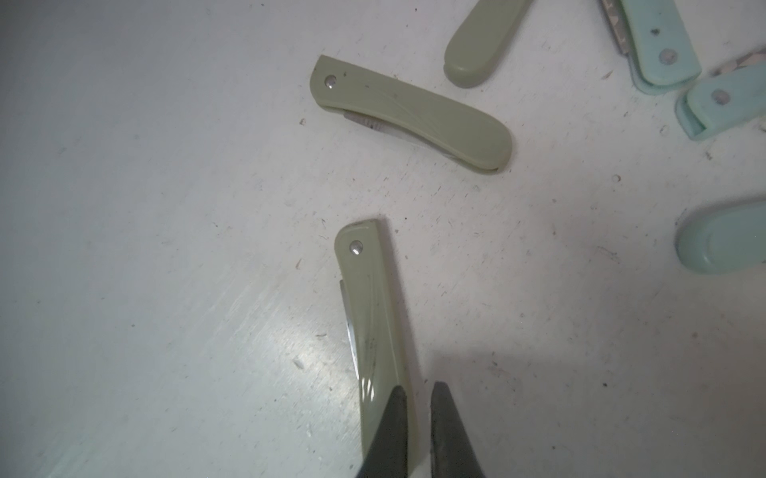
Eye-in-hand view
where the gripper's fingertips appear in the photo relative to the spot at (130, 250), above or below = Below.
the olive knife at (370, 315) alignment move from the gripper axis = Left 1.4 centimeters; up 1.6 centimeters.
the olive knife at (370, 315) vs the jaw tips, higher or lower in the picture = Higher.
